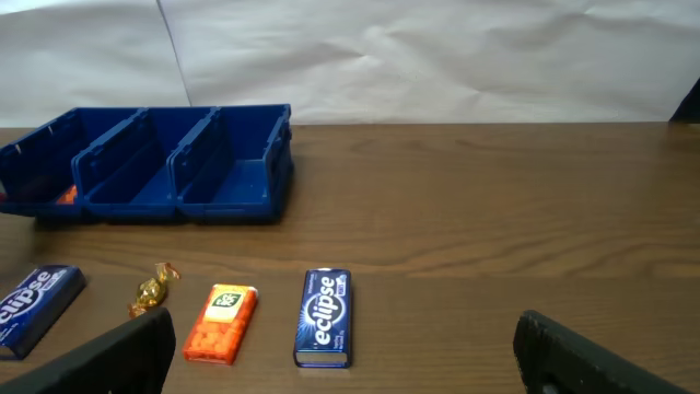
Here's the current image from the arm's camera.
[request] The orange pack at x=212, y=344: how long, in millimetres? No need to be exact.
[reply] 62
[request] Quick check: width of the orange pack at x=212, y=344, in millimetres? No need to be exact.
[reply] 39
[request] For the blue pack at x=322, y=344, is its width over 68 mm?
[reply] no
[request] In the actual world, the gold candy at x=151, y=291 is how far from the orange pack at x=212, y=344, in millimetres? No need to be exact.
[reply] 88
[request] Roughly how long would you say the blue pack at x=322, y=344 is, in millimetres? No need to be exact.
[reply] 77
